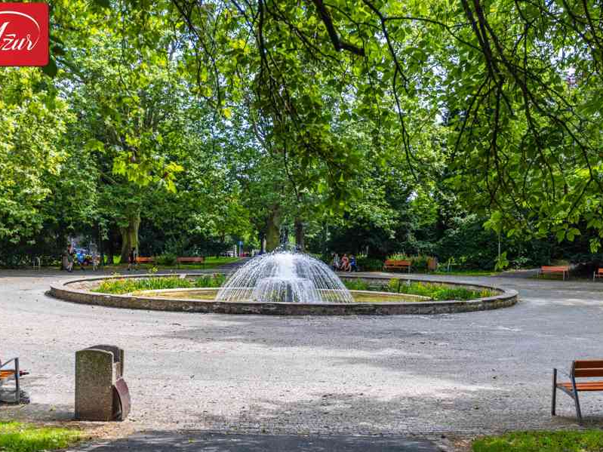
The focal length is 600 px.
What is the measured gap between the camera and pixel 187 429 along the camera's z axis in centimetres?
630

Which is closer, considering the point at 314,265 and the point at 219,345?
the point at 219,345

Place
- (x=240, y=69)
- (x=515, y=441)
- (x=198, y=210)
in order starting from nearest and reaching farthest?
(x=515, y=441), (x=240, y=69), (x=198, y=210)

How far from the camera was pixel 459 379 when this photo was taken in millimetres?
9032

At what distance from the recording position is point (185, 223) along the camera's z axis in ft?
123

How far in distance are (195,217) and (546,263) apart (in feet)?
74.2

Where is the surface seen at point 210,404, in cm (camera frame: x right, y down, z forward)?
(-113, 221, 737)

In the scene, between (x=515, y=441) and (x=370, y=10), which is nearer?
(x=515, y=441)

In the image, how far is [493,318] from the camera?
51.8 ft

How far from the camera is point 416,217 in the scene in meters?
41.9

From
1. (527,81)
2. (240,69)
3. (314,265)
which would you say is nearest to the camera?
(527,81)

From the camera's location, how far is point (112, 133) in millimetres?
35783

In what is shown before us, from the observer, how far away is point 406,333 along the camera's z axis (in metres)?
13.3

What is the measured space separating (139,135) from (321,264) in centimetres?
1295

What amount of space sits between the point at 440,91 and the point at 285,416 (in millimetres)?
6150

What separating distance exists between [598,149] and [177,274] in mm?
19795

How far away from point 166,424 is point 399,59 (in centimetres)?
582

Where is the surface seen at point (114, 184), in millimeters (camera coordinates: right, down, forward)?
(-11891, -2637, 37679)

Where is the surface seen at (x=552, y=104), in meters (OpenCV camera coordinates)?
(5.28, -2.56, 12.72)

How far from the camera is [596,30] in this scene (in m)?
7.66

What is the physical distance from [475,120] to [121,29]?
523 cm

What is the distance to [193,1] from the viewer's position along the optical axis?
278 inches

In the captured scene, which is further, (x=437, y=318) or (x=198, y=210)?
(x=198, y=210)
